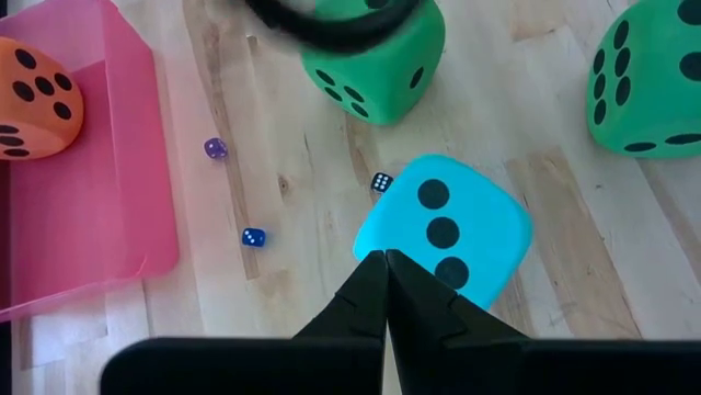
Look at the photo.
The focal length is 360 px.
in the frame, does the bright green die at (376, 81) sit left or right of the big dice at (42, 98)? Right
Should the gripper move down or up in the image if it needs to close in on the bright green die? Up
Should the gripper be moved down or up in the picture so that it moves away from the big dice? Down
